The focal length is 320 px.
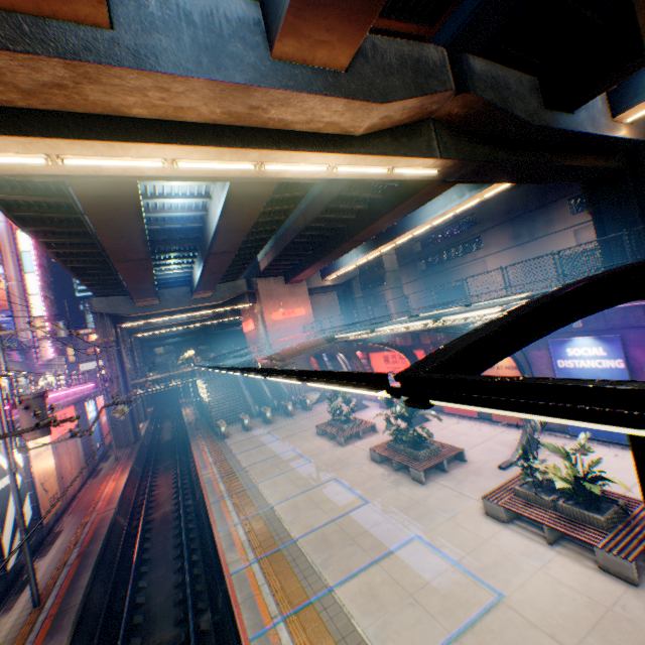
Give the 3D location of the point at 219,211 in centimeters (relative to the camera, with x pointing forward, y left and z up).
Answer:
(1595, 511, 551)

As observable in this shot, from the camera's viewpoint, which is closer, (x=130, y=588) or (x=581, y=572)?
(x=581, y=572)

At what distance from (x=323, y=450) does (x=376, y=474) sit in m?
5.11

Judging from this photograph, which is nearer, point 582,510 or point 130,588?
point 582,510

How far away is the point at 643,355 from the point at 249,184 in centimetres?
1662

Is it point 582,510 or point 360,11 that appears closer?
point 360,11

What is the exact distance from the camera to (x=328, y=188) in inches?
837

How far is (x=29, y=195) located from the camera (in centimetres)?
1370

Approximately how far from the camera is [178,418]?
160 feet

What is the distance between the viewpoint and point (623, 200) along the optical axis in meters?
18.4

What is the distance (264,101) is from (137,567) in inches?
720

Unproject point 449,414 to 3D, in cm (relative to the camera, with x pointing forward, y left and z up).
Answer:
(2080, -822, -595)

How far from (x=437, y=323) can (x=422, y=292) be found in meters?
45.3

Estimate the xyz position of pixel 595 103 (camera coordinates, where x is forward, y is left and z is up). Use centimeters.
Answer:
(1452, -1228, 987)

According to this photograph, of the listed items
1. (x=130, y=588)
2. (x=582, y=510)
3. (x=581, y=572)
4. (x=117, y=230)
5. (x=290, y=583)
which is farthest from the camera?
(x=117, y=230)

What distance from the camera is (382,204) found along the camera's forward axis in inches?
865

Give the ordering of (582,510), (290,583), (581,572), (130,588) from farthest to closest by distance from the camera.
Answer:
(130,588) > (290,583) > (582,510) > (581,572)

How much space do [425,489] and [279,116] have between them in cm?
1409

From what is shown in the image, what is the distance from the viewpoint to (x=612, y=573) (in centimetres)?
768

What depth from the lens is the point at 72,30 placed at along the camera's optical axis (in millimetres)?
6023

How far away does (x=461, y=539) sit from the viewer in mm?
9883

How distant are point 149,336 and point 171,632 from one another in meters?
64.0

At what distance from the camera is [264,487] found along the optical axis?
16422mm
